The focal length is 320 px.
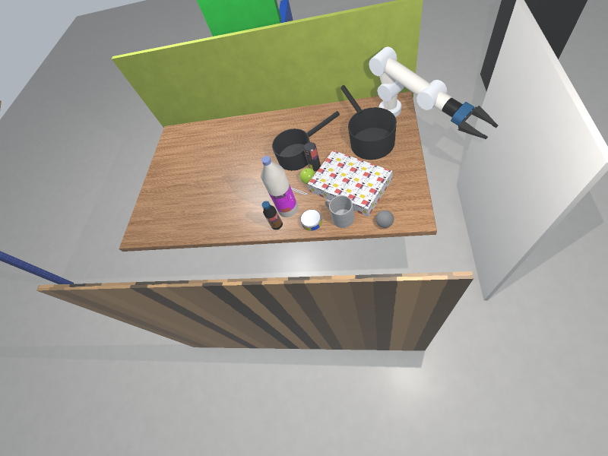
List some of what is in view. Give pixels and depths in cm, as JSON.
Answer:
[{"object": "mug", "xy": [341, 207], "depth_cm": 128.6}, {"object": "pot", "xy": [295, 145], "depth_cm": 153.1}, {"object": "can", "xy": [311, 220], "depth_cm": 126.5}, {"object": "ball", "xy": [384, 219], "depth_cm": 116.9}]

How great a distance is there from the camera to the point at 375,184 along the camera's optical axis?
1261 millimetres

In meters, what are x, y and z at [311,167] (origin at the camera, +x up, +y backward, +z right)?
(0.266, -1.407, 0.035)

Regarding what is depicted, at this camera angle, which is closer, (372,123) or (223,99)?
(372,123)

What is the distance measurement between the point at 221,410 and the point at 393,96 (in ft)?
6.058

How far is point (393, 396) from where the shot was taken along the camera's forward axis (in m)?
1.653

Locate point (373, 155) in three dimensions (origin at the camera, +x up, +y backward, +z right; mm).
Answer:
(311, -1371, 298)

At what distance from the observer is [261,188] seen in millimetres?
1448

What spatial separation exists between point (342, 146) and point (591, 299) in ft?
5.087

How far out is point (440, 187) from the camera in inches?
86.97

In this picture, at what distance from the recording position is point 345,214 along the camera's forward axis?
1178mm

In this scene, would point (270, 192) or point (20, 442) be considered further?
point (20, 442)

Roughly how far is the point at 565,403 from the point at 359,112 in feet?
5.422

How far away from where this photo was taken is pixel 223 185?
150.3cm

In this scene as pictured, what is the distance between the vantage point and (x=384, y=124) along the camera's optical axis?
1438 mm

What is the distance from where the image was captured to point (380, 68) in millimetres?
1316

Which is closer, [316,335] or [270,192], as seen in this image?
[270,192]

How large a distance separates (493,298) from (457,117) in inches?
43.60
